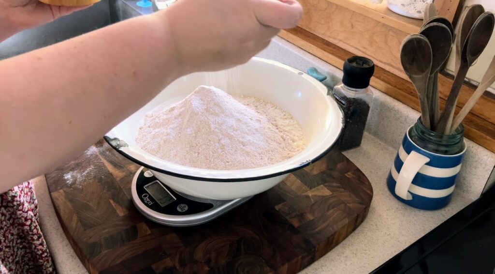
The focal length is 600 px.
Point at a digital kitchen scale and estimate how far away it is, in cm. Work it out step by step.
Position in the image: (174, 203)
Edges: (132, 192), (249, 198)
Span in the image = √((249 - 132)² + (198 - 192)²) = 117 px
Actual span ≈ 18.6 cm
Depth = focal length × actual span / span in the image = 600 × 18.6 / 117 = 95.4 cm
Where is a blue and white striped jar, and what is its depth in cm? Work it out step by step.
Position in the image: (423, 175)
Edges: (388, 175), (457, 174)
Span in the image = √((457 - 388)² + (175 - 174)²) = 69 px
Actual span ≈ 11.1 cm
Depth = focal length × actual span / span in the image = 600 × 11.1 / 69 = 96.5 cm
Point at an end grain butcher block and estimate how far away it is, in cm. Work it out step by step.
Position in the image: (220, 239)
Edges: (59, 217), (363, 220)
Span in the image = √((363 - 59)² + (220 - 217)²) = 304 px
Actual span ≈ 47.8 cm
Depth = focal length × actual span / span in the image = 600 × 47.8 / 304 = 94.3 cm
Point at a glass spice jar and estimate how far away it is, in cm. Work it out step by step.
Position in the image: (354, 99)
Edges: (349, 148), (358, 56)
Span in the image = √((358 - 349)² + (148 - 56)²) = 92 px
Actual span ≈ 16.7 cm
Depth = focal length × actual span / span in the image = 600 × 16.7 / 92 = 108.9 cm
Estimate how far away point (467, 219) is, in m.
0.957
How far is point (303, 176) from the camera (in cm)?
104.8
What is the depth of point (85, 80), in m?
0.609
